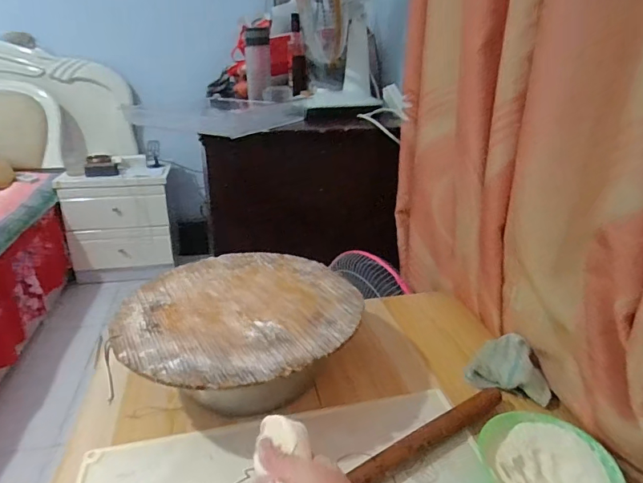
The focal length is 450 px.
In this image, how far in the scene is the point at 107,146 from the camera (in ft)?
7.193

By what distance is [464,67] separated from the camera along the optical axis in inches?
30.59

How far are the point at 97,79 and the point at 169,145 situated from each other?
1.455 ft

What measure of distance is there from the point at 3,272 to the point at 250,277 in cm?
108.8

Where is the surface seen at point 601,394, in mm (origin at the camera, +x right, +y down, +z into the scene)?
(348, 189, 558)

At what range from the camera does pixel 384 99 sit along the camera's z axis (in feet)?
4.749

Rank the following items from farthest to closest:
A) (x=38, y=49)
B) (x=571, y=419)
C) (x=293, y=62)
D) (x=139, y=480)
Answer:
(x=38, y=49) > (x=293, y=62) > (x=571, y=419) > (x=139, y=480)

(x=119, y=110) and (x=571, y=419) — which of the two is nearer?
(x=571, y=419)

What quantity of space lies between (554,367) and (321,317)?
360mm

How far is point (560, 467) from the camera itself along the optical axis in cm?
52.7

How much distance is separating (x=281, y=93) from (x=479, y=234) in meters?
0.822

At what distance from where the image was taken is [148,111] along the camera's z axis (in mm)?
2169

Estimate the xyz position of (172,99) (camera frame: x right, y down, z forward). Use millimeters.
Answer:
(-714, -683, 2159)

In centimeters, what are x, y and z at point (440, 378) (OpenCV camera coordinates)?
(19.3, 22.1, 72.8)

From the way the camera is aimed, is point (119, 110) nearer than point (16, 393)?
No

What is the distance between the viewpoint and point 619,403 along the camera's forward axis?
0.520m

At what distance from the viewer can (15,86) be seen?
80.98 inches

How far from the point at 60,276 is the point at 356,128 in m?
1.464

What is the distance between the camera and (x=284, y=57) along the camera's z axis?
1.629 meters

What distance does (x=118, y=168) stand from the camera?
6.610 ft

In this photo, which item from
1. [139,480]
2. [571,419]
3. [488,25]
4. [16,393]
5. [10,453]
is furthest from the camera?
[16,393]

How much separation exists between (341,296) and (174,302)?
0.851ft

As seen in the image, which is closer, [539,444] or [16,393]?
[539,444]
